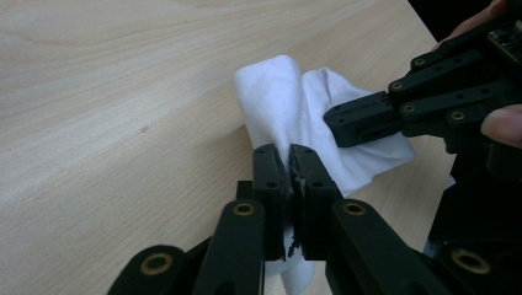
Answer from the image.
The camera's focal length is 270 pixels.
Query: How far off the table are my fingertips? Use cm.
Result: 4.4 centimeters
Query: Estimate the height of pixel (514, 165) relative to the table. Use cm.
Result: 7.1 centimeters
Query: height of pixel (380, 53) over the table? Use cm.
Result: 0.0 centimeters
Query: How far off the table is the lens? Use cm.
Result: 13.3 centimeters
